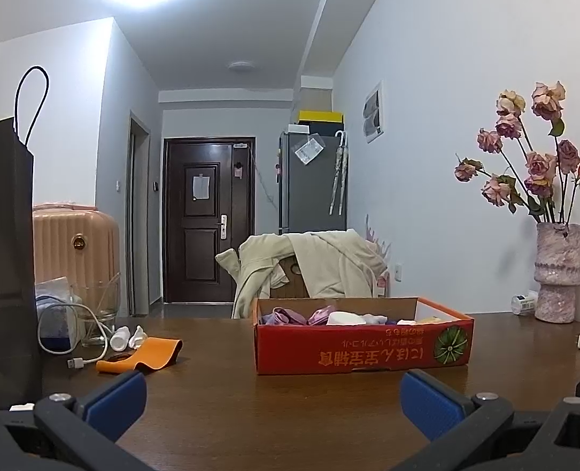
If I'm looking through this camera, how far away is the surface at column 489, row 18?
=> That's 4 feet.
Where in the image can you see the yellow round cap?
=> There isn't a yellow round cap in this view.
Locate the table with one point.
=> column 277, row 432
